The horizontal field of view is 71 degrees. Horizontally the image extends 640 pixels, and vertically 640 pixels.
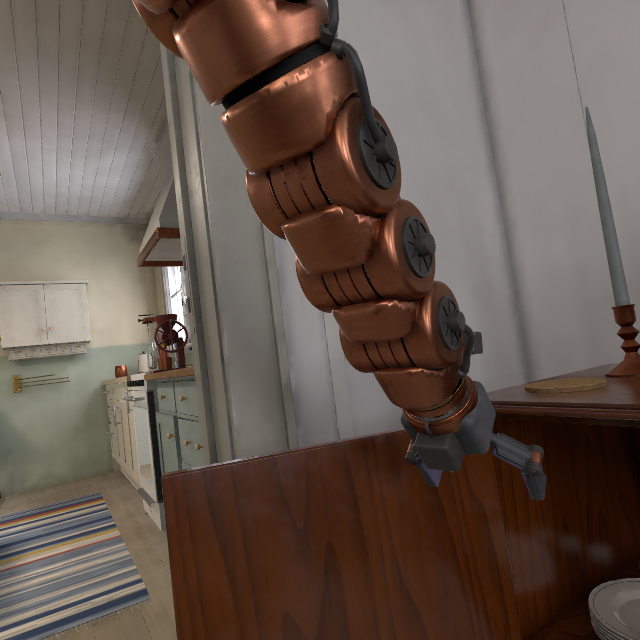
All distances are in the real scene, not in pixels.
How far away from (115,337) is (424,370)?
4.805 m

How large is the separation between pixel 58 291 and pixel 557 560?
4510 mm

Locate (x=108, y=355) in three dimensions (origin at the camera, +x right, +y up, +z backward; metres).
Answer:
(-2.162, -0.363, -4.558)

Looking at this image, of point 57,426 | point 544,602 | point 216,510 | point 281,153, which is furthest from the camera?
point 57,426

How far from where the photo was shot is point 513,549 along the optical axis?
2.245 ft

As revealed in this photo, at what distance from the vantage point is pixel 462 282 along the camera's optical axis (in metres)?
1.073

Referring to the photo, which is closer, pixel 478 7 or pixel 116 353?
pixel 478 7

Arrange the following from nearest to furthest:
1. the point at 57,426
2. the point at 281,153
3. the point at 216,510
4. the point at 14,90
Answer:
the point at 281,153 → the point at 216,510 → the point at 14,90 → the point at 57,426

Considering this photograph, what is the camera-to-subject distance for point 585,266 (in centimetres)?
101.5

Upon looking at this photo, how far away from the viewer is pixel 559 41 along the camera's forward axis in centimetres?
103.0

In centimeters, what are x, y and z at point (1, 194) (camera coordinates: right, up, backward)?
(-275.4, 108.5, -385.6)

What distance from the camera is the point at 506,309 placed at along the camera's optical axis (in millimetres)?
1144

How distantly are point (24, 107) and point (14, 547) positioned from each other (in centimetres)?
262.6

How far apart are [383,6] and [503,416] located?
98.2cm

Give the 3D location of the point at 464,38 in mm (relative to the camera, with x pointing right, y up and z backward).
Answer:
(391, 762, -1208)

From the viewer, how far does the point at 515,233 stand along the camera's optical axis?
1.158m

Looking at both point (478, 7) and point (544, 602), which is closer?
point (544, 602)

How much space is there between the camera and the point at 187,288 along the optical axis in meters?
0.826

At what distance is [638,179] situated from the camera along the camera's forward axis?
914 mm

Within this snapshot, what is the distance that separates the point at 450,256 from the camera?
3.488 feet

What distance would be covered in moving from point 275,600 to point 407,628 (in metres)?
0.183

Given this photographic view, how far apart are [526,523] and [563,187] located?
29.83 inches
